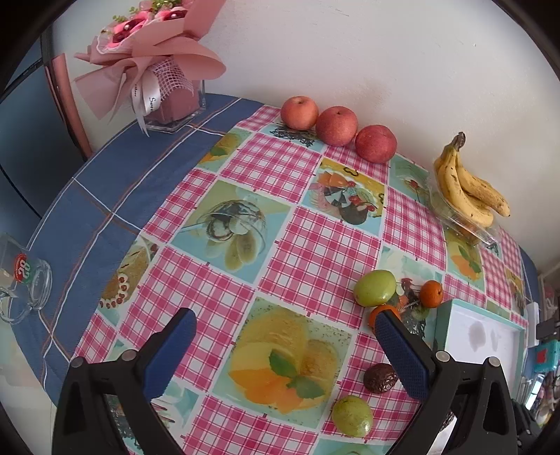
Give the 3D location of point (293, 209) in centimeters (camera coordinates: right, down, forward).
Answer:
(1.2, -4.9, 28.0)

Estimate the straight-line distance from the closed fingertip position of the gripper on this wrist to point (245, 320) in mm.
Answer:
100

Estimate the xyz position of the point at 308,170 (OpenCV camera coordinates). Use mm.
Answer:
(38, -117, 313)

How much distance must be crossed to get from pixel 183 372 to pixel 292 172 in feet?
0.978

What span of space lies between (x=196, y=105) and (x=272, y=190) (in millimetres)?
288

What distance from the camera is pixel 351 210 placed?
0.949 ft

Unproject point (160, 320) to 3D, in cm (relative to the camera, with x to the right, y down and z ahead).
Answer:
(-13.4, 8.1, 19.6)

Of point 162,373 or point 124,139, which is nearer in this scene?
point 162,373

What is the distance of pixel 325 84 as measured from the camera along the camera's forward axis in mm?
340

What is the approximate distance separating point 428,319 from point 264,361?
0.726ft

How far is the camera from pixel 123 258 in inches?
8.67

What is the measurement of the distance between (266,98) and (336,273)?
419mm

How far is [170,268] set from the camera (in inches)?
8.83

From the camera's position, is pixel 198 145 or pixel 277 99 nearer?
pixel 198 145

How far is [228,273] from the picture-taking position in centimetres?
23.1

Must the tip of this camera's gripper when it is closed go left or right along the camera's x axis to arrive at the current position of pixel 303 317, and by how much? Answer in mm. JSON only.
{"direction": "right", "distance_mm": 22}

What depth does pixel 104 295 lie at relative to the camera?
0.194 metres

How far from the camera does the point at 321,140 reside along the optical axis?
0.365 meters

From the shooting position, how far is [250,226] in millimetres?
263

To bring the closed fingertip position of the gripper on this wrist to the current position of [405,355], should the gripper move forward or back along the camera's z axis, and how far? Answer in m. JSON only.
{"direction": "back", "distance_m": 0.057}

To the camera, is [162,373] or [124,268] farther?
[124,268]

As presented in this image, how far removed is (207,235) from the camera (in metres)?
0.250

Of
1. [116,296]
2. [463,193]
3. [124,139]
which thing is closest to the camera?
[116,296]

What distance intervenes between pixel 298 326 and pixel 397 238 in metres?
0.187

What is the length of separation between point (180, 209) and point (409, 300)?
32.8 centimetres

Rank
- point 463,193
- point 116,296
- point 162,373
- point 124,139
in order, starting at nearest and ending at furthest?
point 162,373, point 116,296, point 463,193, point 124,139

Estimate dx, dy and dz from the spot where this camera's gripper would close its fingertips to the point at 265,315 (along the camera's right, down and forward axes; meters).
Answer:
(-0.019, 0.037, 0.085)
